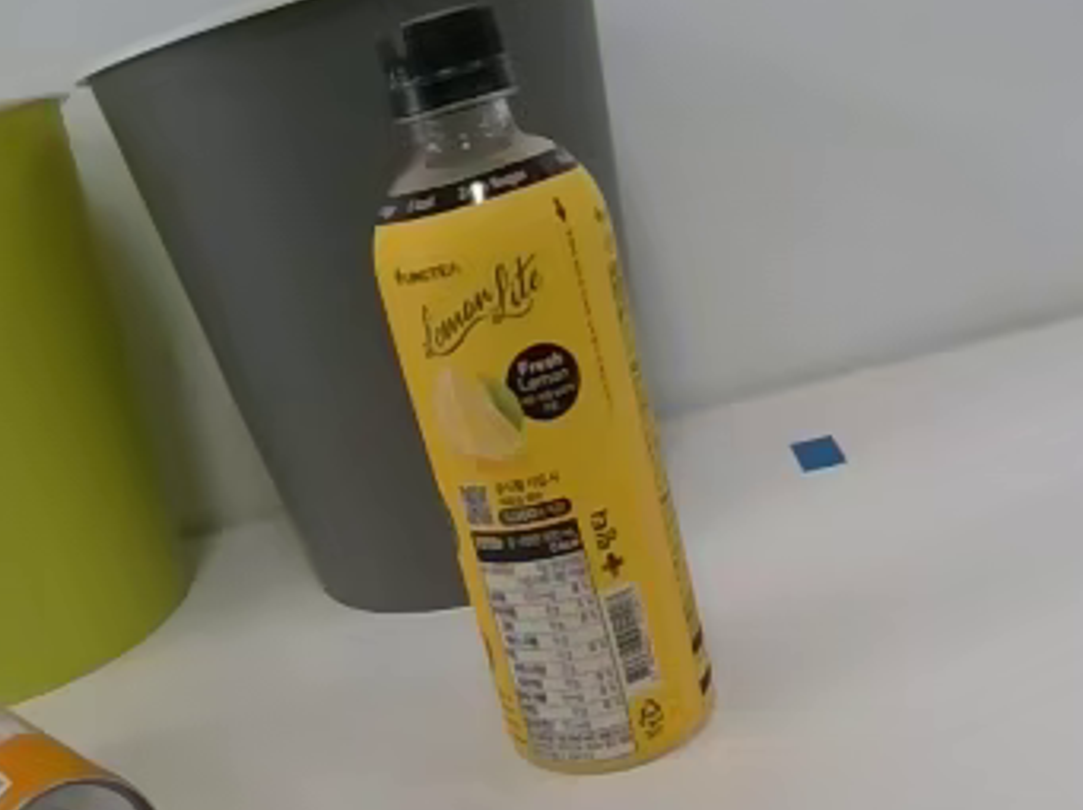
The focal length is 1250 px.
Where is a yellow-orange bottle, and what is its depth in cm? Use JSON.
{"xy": [500, 284], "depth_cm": 30.6}
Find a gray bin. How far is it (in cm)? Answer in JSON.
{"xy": [268, 169], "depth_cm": 42.8}
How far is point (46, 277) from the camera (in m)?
0.513
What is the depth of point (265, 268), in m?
0.451
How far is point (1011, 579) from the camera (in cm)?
40.2
